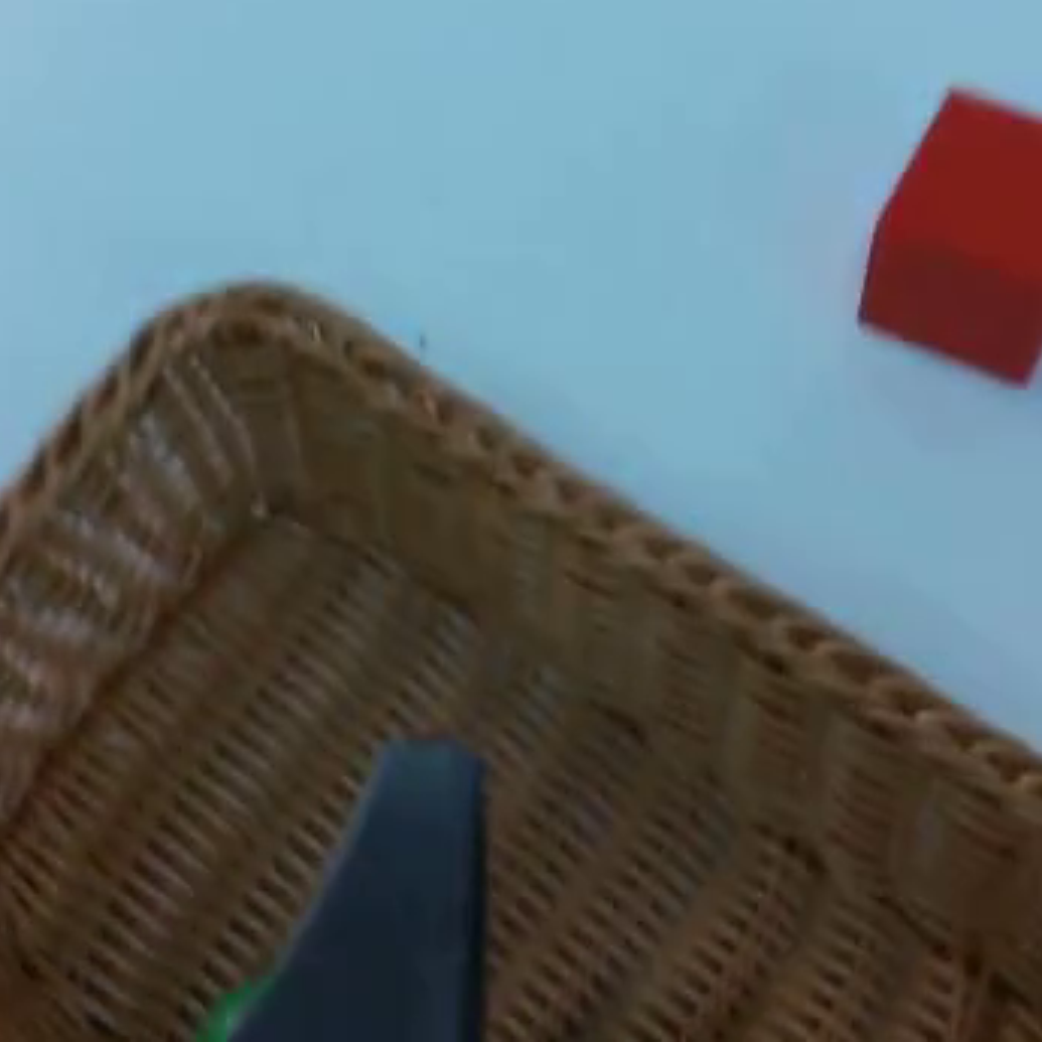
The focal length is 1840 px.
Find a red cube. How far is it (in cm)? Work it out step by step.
Location: (995, 212)
Opposite edges: (938, 352), (1031, 116)
Apparent size = sqrt((1031 - 938)^2 + (352 - 116)^2) = 254 px
True size ≈ 6.6 cm
Depth = focal length * true size / apparent size = 1840 * 6.6 / 254 = 47.8 cm
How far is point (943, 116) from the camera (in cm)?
48.2
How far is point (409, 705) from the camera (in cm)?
44.9
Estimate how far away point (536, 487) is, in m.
0.42
